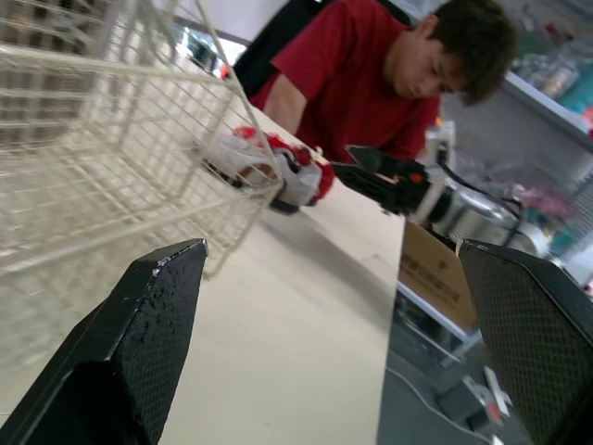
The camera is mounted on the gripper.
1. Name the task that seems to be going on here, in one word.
Packing
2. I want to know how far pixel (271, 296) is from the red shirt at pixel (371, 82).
76.7 cm
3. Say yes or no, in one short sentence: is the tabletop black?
No, the tabletop is a pale cream colour.
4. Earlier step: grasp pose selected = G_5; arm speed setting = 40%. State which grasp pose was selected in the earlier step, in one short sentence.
The selected grasp pose was G_5.
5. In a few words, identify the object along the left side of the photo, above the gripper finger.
A white wire basket
